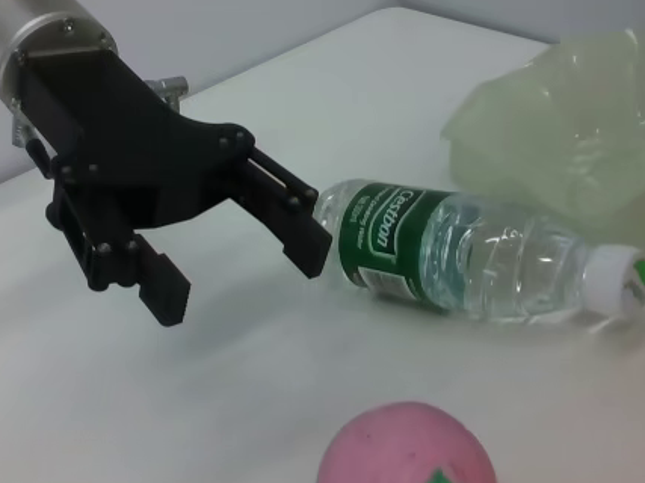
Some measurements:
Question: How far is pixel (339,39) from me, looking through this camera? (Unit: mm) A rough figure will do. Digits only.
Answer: 921

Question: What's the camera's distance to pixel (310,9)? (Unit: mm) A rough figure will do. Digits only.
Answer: 931

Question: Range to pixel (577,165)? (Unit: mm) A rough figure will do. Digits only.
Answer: 571

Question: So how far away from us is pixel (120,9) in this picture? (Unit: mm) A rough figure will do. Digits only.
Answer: 852

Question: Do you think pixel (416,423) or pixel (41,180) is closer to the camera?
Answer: pixel (416,423)

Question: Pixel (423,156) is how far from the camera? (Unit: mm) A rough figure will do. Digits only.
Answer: 651

